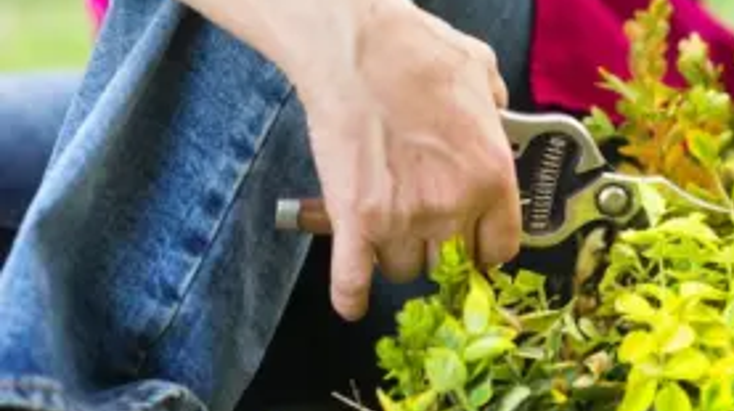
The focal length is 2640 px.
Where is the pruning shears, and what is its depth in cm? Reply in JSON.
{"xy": [547, 186], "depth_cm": 117.5}
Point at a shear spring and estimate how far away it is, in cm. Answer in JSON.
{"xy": [547, 184], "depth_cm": 117.5}
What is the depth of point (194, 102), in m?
1.165
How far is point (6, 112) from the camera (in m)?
1.472
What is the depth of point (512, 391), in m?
1.072
